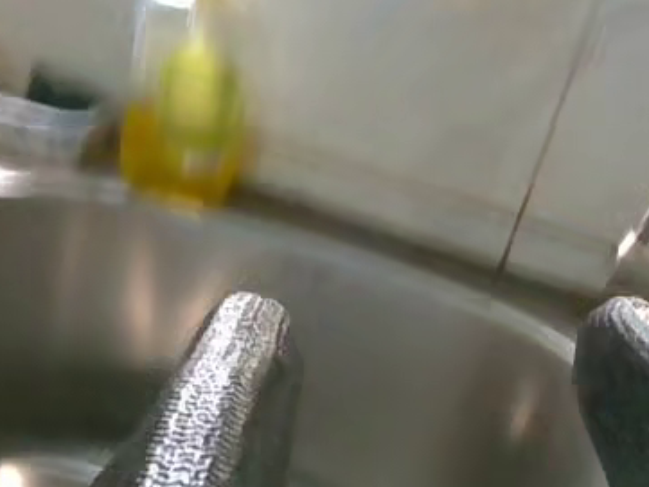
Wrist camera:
What distance separates the spot at (67,207) from the spot at (426,259) (cm)?
Just about 21.7cm.
What depth does the camera see the spot at (67,207) at (cm)?
That's 43.4cm.
Q: distance between the spot at (621,87) and the spot at (189,96) (cm)?
I get 25.4cm.
